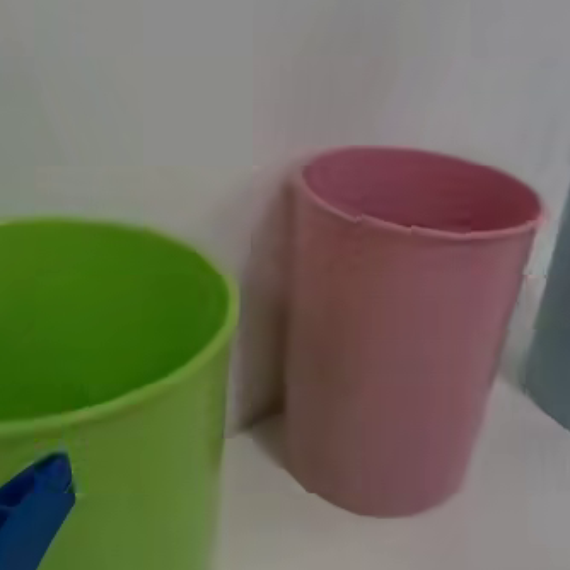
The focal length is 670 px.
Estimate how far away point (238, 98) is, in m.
0.416
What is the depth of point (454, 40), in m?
0.526
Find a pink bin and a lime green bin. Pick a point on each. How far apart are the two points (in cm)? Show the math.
Pink bin: at (401, 302), depth ≈ 39.2 cm
Lime green bin: at (125, 355), depth ≈ 36.4 cm
Difference in the image plane ≈ 15.6 cm
Depth difference = 39.2 − 36.4 = 2.8 cm
Straight-line distance = √(difference in the image plane² + depth difference²) = √(15.6² + 2.8²) = 15.8 cm
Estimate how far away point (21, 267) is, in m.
0.337
